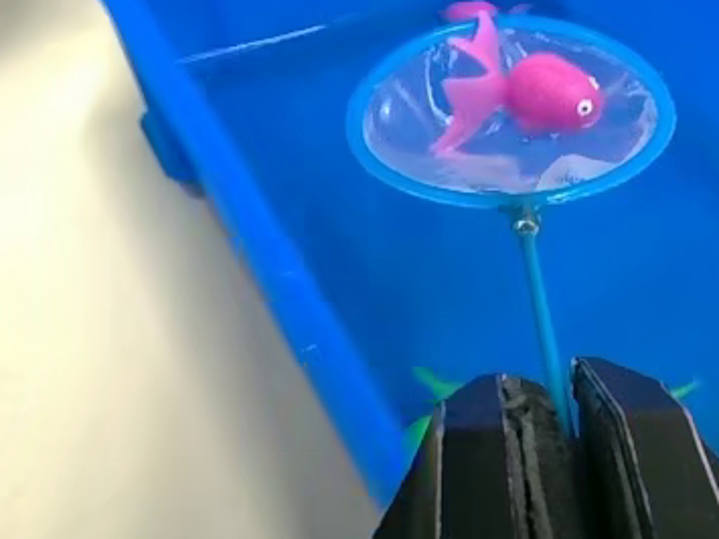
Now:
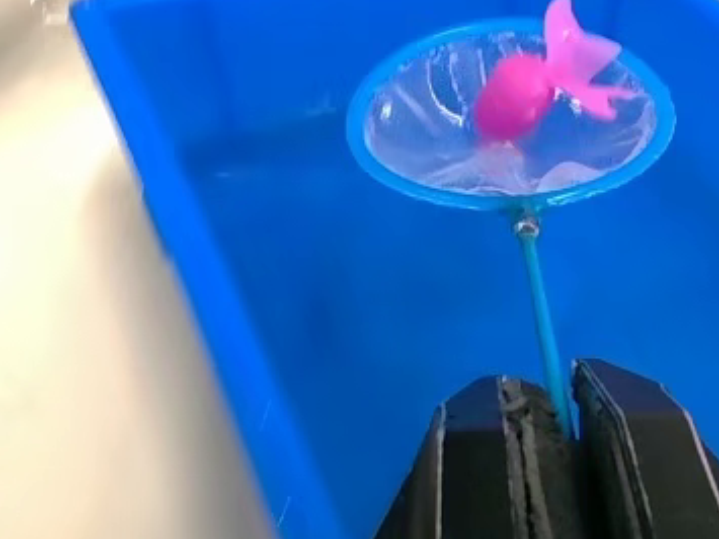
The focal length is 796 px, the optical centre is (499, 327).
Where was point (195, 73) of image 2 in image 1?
[189, 0]
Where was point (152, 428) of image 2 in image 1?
[173, 324]
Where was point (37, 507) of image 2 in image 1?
[76, 394]
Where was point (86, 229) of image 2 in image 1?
[91, 153]
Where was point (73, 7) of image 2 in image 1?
out of view
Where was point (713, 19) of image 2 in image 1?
out of view
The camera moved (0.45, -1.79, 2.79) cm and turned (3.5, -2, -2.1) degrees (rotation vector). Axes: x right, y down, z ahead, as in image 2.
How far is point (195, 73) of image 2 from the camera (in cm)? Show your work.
Match in image 1: (189, 0)
Lens distortion: small
Without the rotation = (189, 0) rotated by (-3.5, 2, 2.1) degrees = (238, 49)
Shift in x = 238 − 195 = 43 px
Pixels from centre = 238 − 499 = -261 px
Depth = (focal length × move right − pixels from centre × move ahead) ÷ shift = (796 × 0.45 − (-261) × 2.79) ÷ 43 = (358.2 − (-728.19)) ÷ 43 = 1086.39 ÷ 43 = 25.3 cm
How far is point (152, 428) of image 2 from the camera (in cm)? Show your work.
Match in image 1: (173, 324)
Lens distortion: small
Without the rotation = (173, 324) rotated by (-3.5, 2, 2.1) degrees = (204, 361)
Shift in y = 361 − 428 = -67 px
Pixels from centre = 361 − 327 = 34 px
Depth = (focal length × move down − pixels from centre × move ahead) ÷ shift = (796 × (-1.79) − 34 × 2.79) ÷ (-67) = (-1424.84 − 94.86) ÷ (-67) = -1519.7 ÷ (-67) = 22.7 cm
